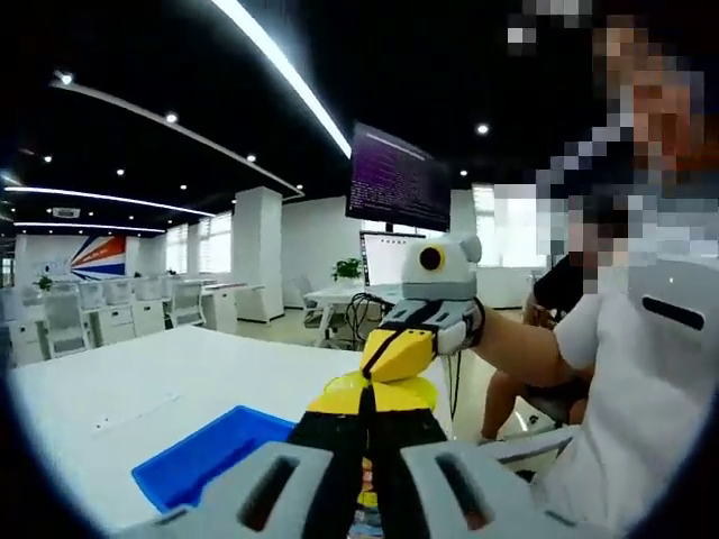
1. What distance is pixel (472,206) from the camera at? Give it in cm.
The depth is 402.3cm.
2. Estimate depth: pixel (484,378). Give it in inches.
I'd say 69.0in.
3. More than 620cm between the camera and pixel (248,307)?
no
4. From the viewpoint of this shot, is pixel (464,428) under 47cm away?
no
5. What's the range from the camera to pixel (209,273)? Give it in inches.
181.7in or so.
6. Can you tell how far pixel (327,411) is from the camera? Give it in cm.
The depth is 7.6cm.
